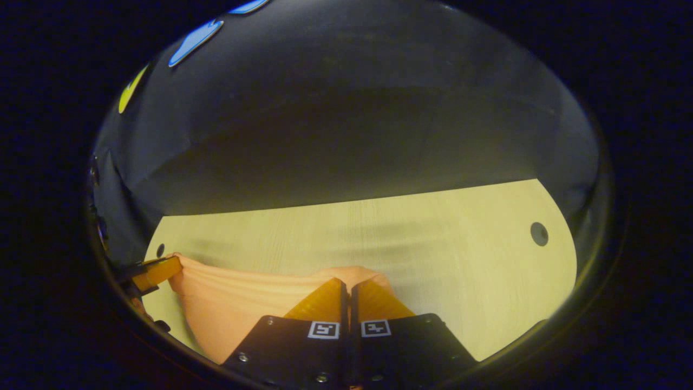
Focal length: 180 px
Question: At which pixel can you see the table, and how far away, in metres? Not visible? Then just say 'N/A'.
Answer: (x=433, y=254), 0.219 metres

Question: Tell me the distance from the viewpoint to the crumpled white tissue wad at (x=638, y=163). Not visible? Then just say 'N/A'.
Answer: N/A

